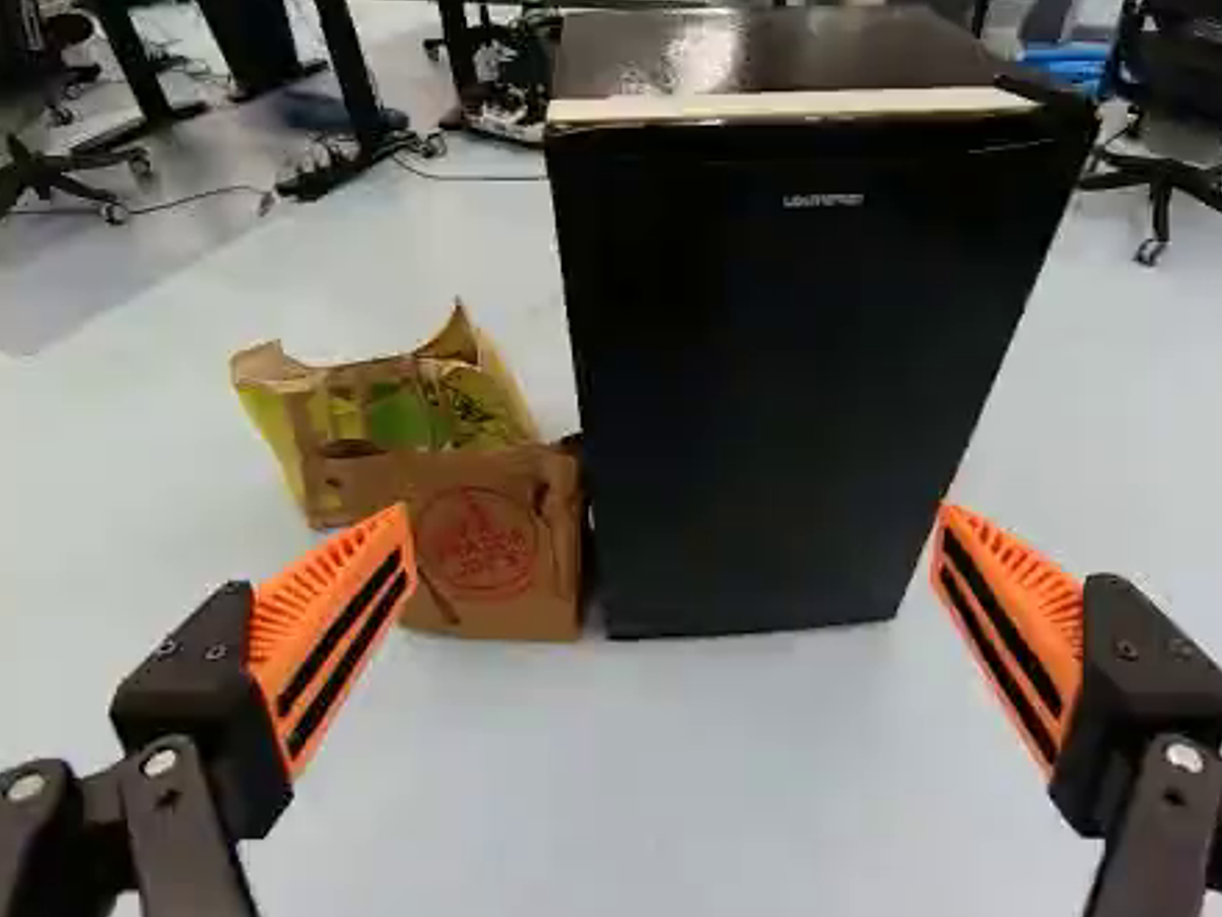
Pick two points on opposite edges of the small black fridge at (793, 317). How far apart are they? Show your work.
Physical size ≈ 44.0 cm
Opposite edges: (568, 329), (1025, 306)
Size in the image = sqrt((1025 - 568)^2 + (329 - 306)^2) = 458 px
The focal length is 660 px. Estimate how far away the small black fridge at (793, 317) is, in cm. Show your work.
Distance from the camera = focal length * physical size / size in the image = 660 * 44.0 / 458 = 63.4 cm
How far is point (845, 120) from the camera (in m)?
0.530
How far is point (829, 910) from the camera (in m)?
0.741
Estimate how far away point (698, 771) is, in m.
0.854
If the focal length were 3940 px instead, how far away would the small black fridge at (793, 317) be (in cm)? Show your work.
Distance from the camera = focal length * physical size / size in the image = 3940 * 44.0 / 458 = 378.5 cm
